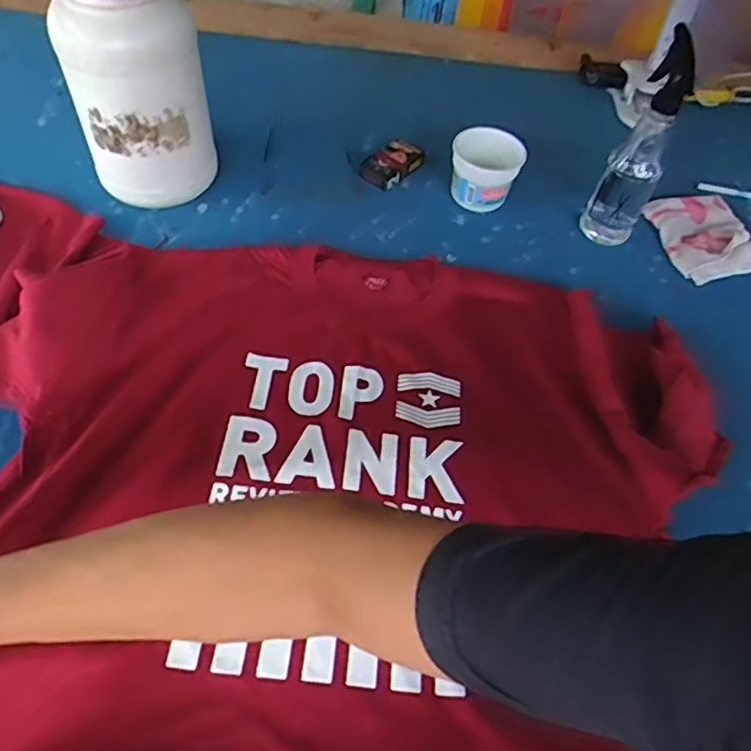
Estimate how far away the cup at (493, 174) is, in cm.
81.7
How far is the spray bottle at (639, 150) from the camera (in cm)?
75.3
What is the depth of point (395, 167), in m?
0.858
